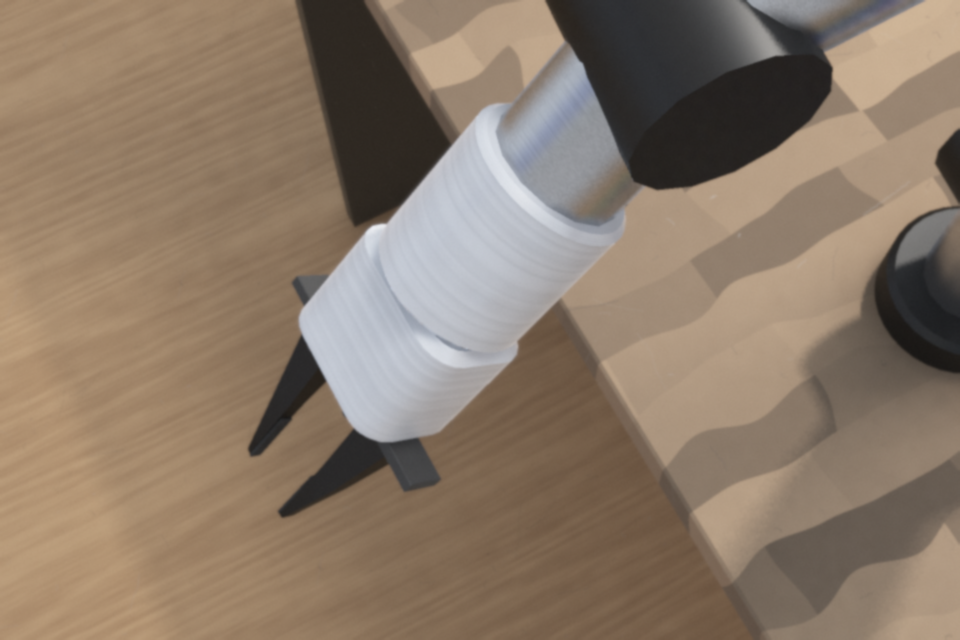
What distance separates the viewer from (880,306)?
0.766 m

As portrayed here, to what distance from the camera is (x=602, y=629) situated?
130.3 cm

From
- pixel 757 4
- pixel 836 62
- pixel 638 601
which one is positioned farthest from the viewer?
pixel 638 601

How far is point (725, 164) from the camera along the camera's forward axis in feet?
1.490

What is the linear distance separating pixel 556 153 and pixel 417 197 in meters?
0.067

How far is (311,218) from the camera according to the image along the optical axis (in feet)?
4.885

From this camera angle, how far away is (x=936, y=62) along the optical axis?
84.4 cm

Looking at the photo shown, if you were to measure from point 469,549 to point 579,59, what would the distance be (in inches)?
37.67

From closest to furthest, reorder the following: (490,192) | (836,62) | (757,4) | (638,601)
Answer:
1. (757,4)
2. (490,192)
3. (836,62)
4. (638,601)

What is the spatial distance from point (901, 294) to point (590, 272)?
0.597 ft

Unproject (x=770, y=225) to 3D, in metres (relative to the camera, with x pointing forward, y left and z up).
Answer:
(0.800, -0.180, 0.059)

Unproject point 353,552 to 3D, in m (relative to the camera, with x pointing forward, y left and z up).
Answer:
(1.338, 0.131, -0.241)

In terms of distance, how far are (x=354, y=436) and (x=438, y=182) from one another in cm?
13.2

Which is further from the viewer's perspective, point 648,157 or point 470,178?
point 470,178

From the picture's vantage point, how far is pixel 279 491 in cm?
136.4

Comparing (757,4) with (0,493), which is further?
(0,493)

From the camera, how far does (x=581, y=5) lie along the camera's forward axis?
0.428 m

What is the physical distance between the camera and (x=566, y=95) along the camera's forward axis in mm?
443

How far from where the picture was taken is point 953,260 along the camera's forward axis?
70.2 cm

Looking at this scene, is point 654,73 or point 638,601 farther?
point 638,601

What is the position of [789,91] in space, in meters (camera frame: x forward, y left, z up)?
(0.422, -0.101, 0.075)

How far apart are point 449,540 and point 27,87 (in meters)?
0.761

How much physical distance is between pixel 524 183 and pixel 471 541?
0.924 metres
